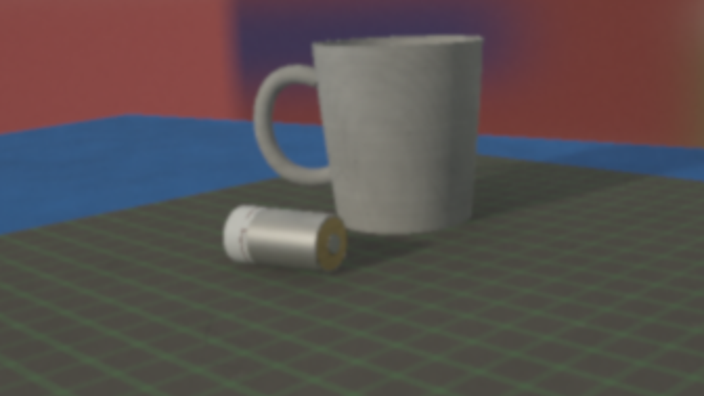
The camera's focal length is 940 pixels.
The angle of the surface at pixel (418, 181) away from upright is 6°.
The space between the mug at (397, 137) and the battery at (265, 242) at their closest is 2 inches.
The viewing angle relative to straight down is 78°.
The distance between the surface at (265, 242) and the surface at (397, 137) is 3 inches.
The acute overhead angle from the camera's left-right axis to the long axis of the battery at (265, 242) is 33°.
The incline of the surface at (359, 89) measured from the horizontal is 85°.
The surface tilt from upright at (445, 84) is 5°.
